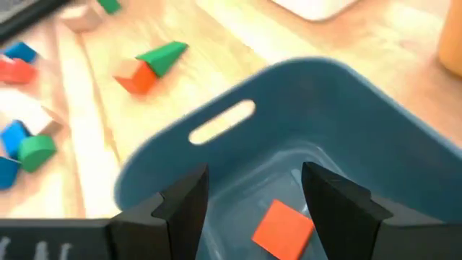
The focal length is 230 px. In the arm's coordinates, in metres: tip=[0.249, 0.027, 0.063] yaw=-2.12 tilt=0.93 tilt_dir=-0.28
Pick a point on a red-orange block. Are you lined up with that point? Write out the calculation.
Red-orange block: pixel (284, 230)
Going straight down, the gripper lands at: (276, 198)
Error right in the picture ≈ 0.003 m
Error up in the picture ≈ -0.019 m
Picture right, in the arm's axes = (cos(yaw), sin(yaw)) = (cos(-2.12), sin(-2.12)) = (-0.522, -0.853)
Picture up, in the arm's axes = (-sin(yaw), cos(yaw)) = (0.853, -0.522)
Move = error right · picture right + error up · picture up = 0.003 · (-0.522, -0.853) + (-0.019) · (0.853, -0.522) = (-0.018, 0.007) m
Target = tip + move = (0.249, 0.027) + (-0.018, 0.007) = (0.231, 0.034) m
Length of the move = √((-0.018)² + 0.007²) = 0.019 m
Lined up (within 0.02 m)? 0.019 < 0.02, so yes
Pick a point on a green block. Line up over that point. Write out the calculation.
Green block: pixel (37, 147)
Going straight down, the gripper lands at: (276, 198)
Error right in the picture ≈ -0.267 m
Error up in the picture ≈ 0.077 m
Picture right, in the arm's axes = (cos(yaw), sin(yaw)) = (cos(-2.12), sin(-2.12)) = (-0.522, -0.853)
Picture up, in the arm's axes = (-sin(yaw), cos(yaw)) = (0.853, -0.522)
Move = error right · picture right + error up · picture up = -0.267 · (-0.522, -0.853) + 0.077 · (0.853, -0.522) = (0.205, 0.188) m
Target = tip + move = (0.249, 0.027) + (0.205, 0.188) = (0.454, 0.215) m
Length of the move = √(0.205² + 0.188²) = 0.278 m
Lined up to begin with (within 0.02 m)? 0.278 ≥ 0.02, so no
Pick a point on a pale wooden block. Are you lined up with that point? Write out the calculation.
Pale wooden block: pixel (79, 16)
Going straight down, the gripper lands at: (276, 198)
Error right in the picture ≈ -0.302 m
Error up in the picture ≈ 0.324 m
Picture right, in the arm's axes = (cos(yaw), sin(yaw)) = (cos(-2.12), sin(-2.12)) = (-0.522, -0.853)
Picture up, in the arm's axes = (-sin(yaw), cos(yaw)) = (0.853, -0.522)
Move = error right · picture right + error up · picture up = -0.302 · (-0.522, -0.853) + 0.324 · (0.853, -0.522) = (0.434, 0.088) m
Target = tip + move = (0.249, 0.027) + (0.434, 0.088) = (0.683, 0.115) m
Length of the move = √(0.434² + 0.088²) = 0.443 m
Lined up (within 0.02 m)? 0.443 ≥ 0.02, so no
